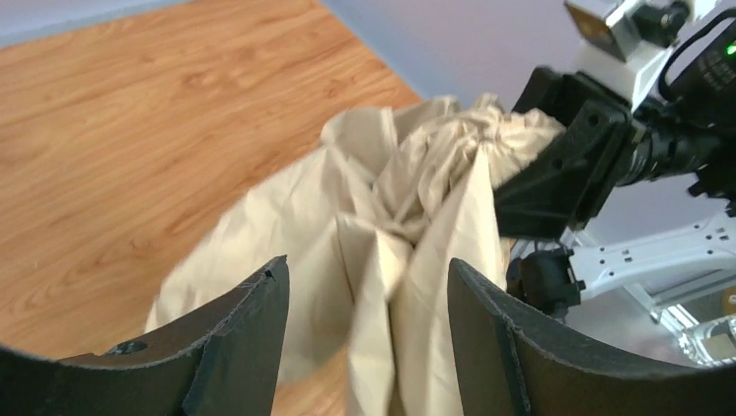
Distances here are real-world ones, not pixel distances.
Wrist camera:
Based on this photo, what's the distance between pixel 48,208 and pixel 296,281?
About 410 millimetres

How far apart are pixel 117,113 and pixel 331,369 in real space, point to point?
About 450 millimetres

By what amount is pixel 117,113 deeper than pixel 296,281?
About 338 millimetres

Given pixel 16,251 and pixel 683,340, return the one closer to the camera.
Pixel 16,251

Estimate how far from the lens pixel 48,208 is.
About 494 millimetres

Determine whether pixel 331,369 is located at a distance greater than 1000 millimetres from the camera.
No

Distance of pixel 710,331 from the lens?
About 766 millimetres

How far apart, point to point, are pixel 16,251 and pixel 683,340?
About 1059 millimetres

